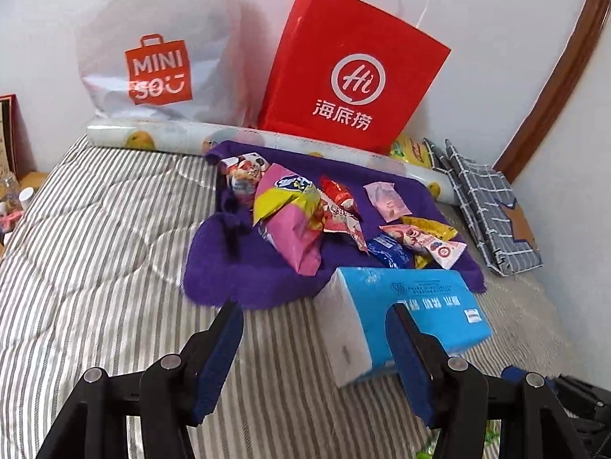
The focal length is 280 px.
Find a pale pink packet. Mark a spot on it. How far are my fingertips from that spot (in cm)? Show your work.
Where the fingertips would meet: at (315, 308), depth ~ 13.1 cm
Pale pink packet: at (387, 202), depth ~ 40.1 cm
Forward = object depth - fingertip depth = 40.1 - 13.1 = 27.0 cm
Right of the fingertips ~ 10.5 cm
Down from the fingertips ~ -8.4 cm
Total distance = sqrt(forward**2 + right**2 + down**2) = sqrt(27.0**2 + 10.5**2 + (-8.4)**2) = 30.2 cm
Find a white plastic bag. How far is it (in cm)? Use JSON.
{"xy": [158, 53], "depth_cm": 25.3}
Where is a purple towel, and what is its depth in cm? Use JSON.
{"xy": [230, 263], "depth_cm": 21.1}
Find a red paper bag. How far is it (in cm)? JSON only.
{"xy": [351, 73], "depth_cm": 36.7}
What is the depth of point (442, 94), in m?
0.526
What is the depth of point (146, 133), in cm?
29.9
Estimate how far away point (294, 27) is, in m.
0.317
